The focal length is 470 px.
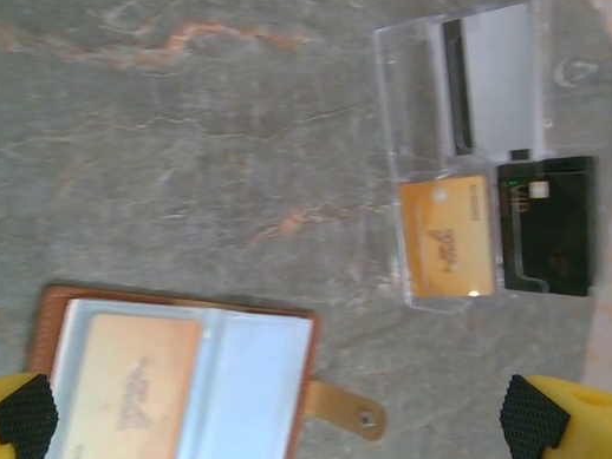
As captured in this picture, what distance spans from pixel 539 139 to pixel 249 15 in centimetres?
19.1

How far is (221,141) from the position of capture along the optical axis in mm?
231

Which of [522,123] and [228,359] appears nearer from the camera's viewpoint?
[228,359]

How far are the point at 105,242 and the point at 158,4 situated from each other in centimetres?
10.9

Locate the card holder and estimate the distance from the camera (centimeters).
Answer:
[177, 330], 21.5 centimeters

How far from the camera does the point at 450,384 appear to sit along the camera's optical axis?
0.41 meters

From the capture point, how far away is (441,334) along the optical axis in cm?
38.9

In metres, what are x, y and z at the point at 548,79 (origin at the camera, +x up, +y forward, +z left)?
(0.096, 0.306, -0.155)

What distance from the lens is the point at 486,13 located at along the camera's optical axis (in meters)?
0.28

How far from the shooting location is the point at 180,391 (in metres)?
0.22

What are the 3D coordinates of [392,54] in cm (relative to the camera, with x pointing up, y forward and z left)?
(11.7, 31.3, -5.7)

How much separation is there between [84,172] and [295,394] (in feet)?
0.56

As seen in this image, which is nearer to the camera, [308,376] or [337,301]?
[308,376]

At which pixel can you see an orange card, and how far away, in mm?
(446, 236), 326 mm

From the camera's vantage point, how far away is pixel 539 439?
0.281 ft

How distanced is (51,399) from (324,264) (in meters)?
0.21

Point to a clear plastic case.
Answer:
(484, 94)

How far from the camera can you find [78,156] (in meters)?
0.18

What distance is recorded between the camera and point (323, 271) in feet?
0.95

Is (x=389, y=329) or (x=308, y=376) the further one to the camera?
(x=389, y=329)

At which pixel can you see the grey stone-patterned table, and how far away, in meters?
(136, 118), 0.200 meters
